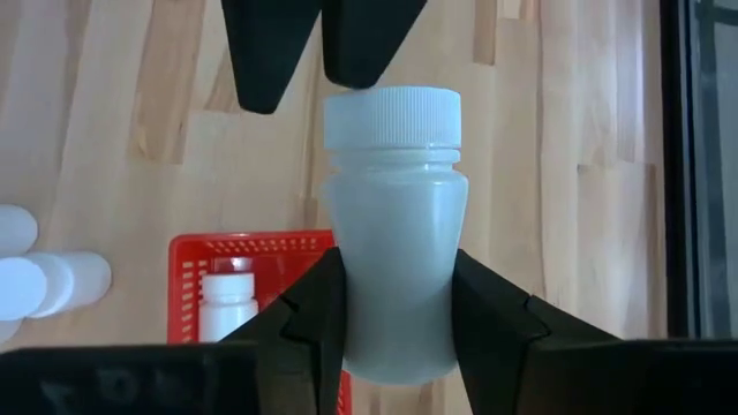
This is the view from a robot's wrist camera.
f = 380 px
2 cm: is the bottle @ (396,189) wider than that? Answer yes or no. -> Yes
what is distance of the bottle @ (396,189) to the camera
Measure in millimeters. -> 85 mm
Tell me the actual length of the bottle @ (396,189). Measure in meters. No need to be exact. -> 0.07 m
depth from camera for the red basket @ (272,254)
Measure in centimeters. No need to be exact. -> 30 cm
